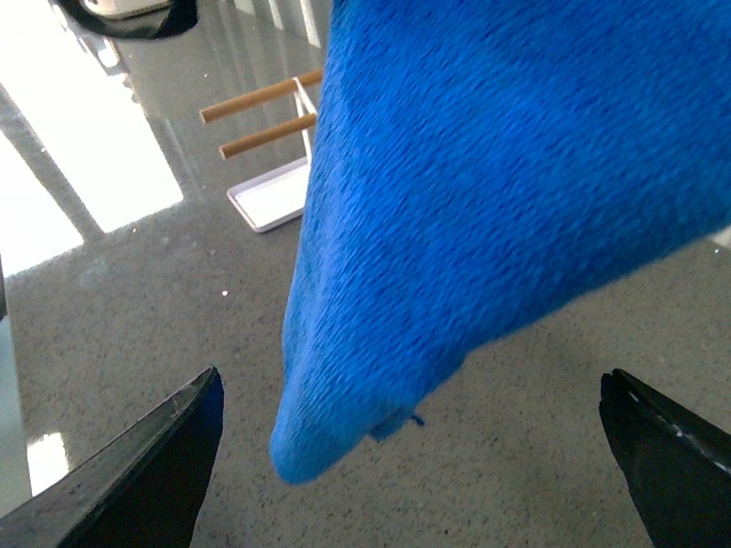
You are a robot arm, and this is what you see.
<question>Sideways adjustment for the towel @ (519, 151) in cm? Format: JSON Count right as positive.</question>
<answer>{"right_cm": 1.7}</answer>
